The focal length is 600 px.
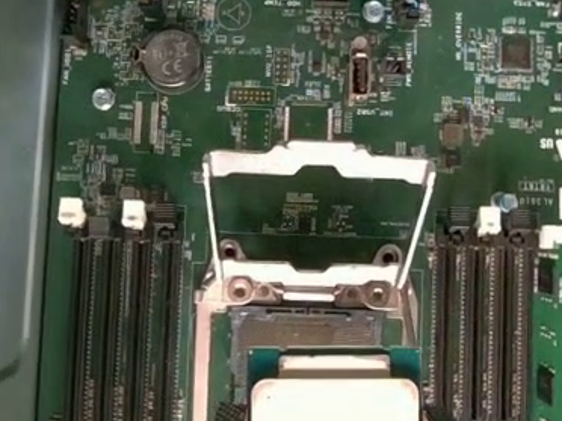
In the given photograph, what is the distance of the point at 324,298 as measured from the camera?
0.665 feet

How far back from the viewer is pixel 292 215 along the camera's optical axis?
0.209 m

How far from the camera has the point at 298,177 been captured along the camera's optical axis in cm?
21.0

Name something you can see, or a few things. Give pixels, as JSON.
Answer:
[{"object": "cover", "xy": [319, 165]}]

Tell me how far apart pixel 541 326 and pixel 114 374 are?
143 millimetres

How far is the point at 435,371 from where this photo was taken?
20.4cm

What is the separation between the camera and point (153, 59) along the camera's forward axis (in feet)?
0.673

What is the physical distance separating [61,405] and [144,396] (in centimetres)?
2.9

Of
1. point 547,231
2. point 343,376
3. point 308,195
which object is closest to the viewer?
point 343,376

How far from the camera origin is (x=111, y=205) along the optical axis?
21.0 cm

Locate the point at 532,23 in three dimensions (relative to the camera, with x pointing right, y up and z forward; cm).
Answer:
(9.1, 6.8, 20.9)

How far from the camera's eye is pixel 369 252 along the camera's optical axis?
208 millimetres

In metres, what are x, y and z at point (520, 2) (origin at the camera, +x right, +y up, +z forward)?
(0.087, 0.076, 0.209)

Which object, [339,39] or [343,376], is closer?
[343,376]

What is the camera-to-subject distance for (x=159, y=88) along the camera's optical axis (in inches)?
8.26

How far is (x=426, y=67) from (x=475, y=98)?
2.1 cm

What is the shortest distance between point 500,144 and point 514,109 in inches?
0.54

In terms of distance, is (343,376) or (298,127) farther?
(298,127)
